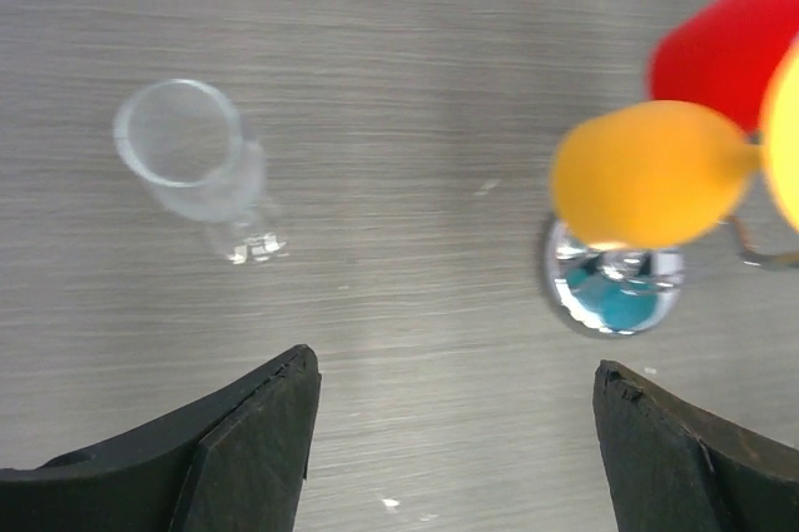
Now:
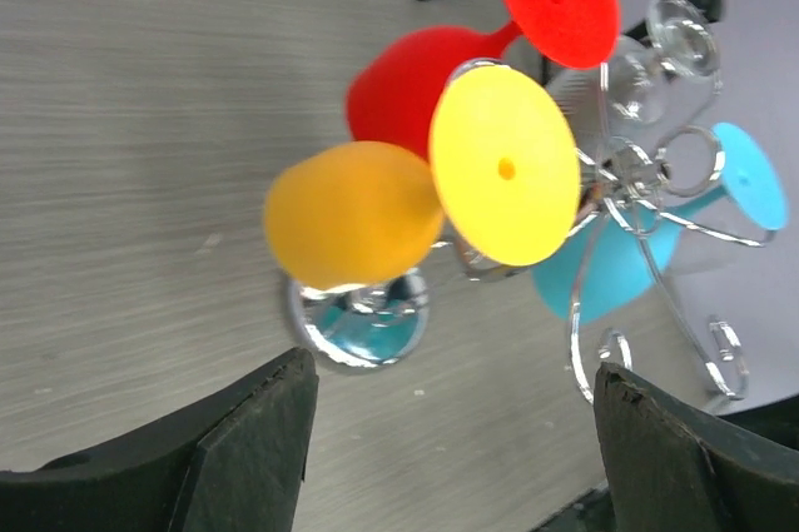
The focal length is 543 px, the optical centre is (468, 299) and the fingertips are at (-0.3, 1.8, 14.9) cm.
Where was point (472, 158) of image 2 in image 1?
out of view
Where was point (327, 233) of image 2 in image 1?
[616, 190]
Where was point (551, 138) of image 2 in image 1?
out of view
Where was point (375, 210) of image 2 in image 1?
[669, 173]
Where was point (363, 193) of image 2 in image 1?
[660, 153]
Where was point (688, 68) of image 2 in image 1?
out of view
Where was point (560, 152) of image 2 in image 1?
out of view
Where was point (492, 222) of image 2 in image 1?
out of view
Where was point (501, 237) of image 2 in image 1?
out of view
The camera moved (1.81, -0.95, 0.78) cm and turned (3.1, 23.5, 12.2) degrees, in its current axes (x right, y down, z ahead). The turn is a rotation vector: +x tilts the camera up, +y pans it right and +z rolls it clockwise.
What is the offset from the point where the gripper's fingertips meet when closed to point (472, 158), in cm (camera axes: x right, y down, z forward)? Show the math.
Same point in image 1: out of view, so can't triangulate
Depth ≈ 19.7 cm
Right of the camera = (x - centre x) × depth / focal length = (472 - 468) × 19.7 / 543 = 0.1 cm
Down from the camera = (y - centre y) × depth / focal length = (158 - 299) × 19.7 / 543 = -5.1 cm
From the fingertips = (right, down, depth) - fingertips = (0.1, -5.1, 19.7) - (-0.3, 1.8, 14.9) = (0.4, -6.9, 4.8) cm
Would the fingertips close on that exact spot? no
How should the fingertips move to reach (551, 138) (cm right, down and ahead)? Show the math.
Same point in image 1: out of view, so can't triangulate
Depth ≈ 22.0 cm
Right of the camera = (x - centre x) × depth / focal length = (551 - 468) × 22.0 / 543 = 3.4 cm
Down from the camera = (y - centre y) × depth / focal length = (138 - 299) × 22.0 / 543 = -6.5 cm
From the fingertips = (right, down, depth) - fingertips = (3.4, -6.5, 22.0) - (-0.3, 1.8, 14.9) = (3.7, -8.3, 7.1) cm
Would the fingertips close on that exact spot? no
